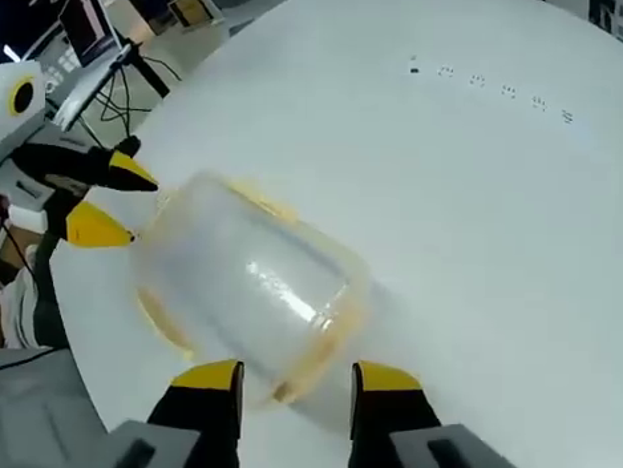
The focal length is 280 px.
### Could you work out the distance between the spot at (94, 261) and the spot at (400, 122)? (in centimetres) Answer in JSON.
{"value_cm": 46.0}

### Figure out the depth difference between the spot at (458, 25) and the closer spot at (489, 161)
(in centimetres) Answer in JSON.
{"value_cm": 9.7}

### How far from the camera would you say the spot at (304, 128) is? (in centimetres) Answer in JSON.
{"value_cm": 30.1}

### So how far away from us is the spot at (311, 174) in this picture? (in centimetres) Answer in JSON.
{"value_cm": 26.8}

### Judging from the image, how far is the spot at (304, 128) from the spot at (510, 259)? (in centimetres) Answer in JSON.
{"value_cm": 24.6}

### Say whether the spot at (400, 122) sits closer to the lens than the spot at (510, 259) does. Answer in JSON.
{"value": false}

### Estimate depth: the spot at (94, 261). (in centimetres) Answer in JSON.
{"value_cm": 33.8}

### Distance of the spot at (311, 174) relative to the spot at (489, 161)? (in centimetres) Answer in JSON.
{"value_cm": 17.2}

